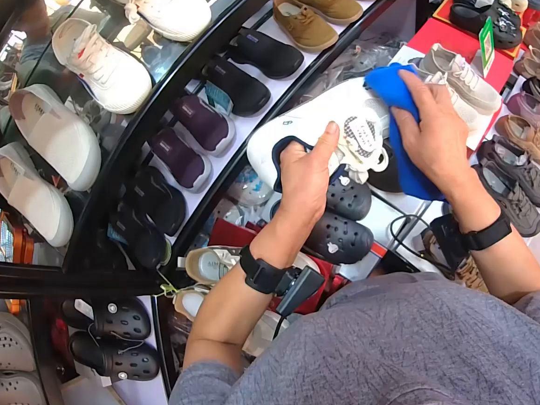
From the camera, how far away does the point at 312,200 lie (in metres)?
0.307

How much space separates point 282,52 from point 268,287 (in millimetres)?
519

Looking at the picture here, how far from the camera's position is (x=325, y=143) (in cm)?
31.5

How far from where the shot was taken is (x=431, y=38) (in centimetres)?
89.6

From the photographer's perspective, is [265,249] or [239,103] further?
[239,103]

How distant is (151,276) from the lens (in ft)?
2.200

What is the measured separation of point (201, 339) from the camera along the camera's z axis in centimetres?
31.2

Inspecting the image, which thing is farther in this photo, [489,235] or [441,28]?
[441,28]

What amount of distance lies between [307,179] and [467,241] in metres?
0.206

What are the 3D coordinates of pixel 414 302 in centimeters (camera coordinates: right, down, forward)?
(12.5, 8.9, 21.7)

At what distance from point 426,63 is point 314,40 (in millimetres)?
285

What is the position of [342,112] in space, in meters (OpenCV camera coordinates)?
(0.084, -0.109, 0.323)

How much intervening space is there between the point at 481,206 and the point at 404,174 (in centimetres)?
11.9

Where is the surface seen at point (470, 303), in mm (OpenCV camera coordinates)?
(167, 86, 187)

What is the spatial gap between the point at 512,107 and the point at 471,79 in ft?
0.853

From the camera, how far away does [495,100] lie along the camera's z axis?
0.498 meters

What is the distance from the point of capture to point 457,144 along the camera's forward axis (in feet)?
0.864

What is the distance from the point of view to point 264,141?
1.157ft

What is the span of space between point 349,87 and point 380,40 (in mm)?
822

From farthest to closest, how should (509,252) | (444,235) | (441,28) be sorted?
(441,28) → (444,235) → (509,252)

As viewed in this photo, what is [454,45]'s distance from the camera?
0.844 metres

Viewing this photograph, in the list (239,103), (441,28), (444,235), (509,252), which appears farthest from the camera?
(441,28)
